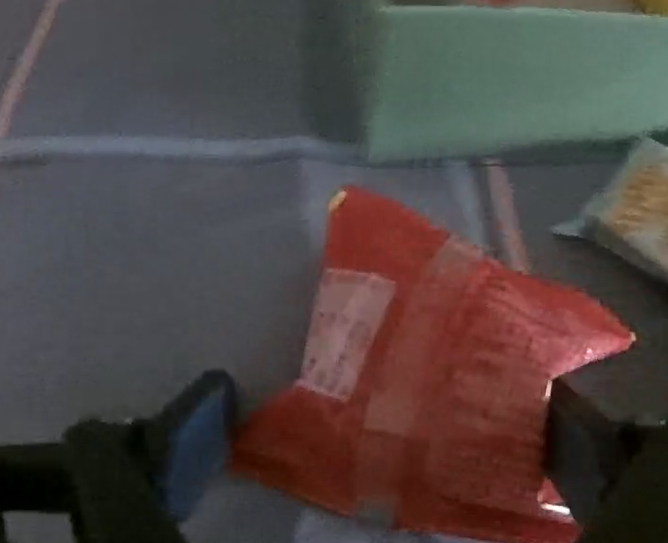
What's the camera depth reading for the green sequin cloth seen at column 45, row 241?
not in view

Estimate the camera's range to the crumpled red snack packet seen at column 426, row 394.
roughly 14.0 centimetres

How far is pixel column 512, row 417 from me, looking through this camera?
roughly 13.5 centimetres

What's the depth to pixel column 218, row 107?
roughly 22.6 centimetres

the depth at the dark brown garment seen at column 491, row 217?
dark brown garment not found

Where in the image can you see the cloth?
column 85, row 81

